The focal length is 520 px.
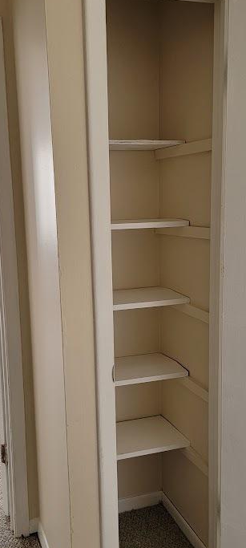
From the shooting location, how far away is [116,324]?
229 cm

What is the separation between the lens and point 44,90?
1.55 metres

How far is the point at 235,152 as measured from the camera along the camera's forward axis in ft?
5.48

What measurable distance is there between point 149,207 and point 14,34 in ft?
2.82

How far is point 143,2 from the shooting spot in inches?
86.9

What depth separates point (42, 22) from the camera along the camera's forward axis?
1.50 meters

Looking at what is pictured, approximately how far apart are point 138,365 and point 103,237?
793mm

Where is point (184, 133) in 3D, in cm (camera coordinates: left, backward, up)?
(-24, -210, 55)

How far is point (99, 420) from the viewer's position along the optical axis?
1656mm

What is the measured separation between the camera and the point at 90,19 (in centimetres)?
150

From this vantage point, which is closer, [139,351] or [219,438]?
[219,438]

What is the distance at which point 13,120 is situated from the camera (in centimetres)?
207

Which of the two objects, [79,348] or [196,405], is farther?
[196,405]

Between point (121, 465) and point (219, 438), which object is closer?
point (219, 438)

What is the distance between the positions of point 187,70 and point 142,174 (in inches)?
17.9

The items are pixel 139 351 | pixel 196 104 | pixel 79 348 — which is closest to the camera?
pixel 79 348

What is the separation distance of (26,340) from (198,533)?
108 centimetres

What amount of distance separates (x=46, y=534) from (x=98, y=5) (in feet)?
6.41

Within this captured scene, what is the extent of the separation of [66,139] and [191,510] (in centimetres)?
163

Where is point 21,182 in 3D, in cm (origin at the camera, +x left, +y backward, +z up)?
(41, -210, 36)

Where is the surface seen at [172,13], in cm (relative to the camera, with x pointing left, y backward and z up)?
(-20, -212, 103)

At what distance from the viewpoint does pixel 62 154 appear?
1522 millimetres

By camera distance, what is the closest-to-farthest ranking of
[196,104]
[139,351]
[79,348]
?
[79,348] → [196,104] → [139,351]
